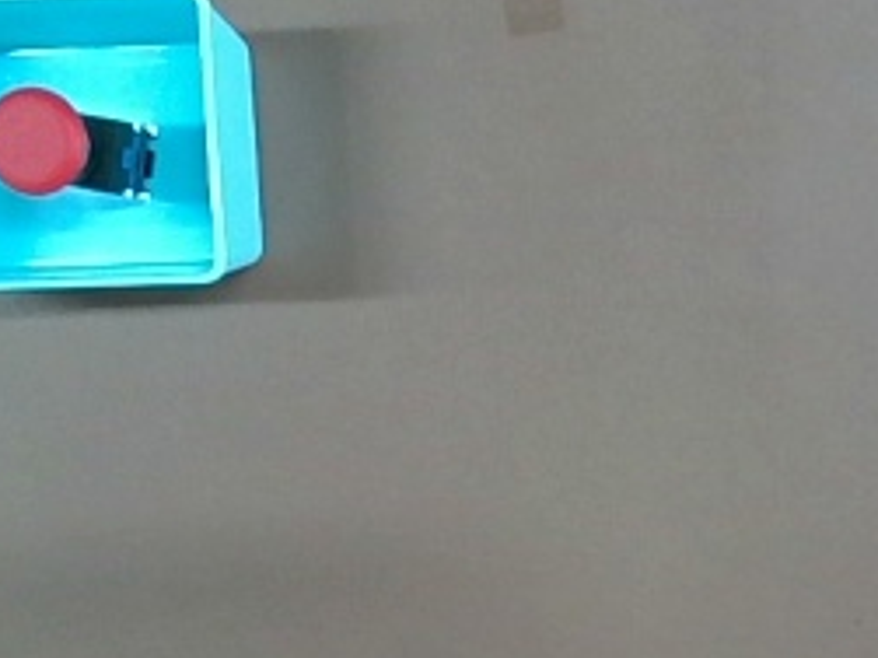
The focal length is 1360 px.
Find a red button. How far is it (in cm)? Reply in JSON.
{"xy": [33, 131], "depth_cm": 48.7}
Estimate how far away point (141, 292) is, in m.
0.578
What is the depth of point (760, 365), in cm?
57.5
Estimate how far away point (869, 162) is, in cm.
56.1
